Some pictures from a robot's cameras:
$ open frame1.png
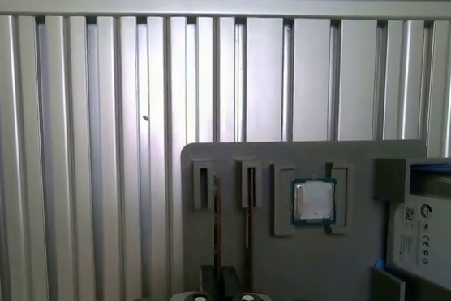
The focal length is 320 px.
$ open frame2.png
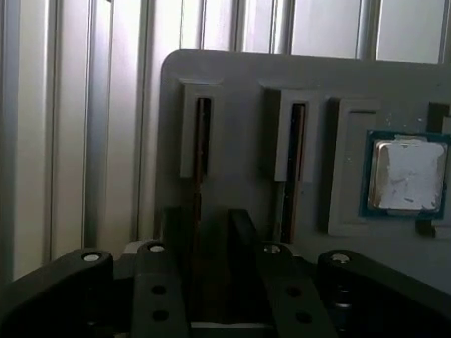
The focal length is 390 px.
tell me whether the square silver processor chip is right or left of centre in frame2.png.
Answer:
right
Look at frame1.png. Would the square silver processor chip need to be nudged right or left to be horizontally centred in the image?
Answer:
left
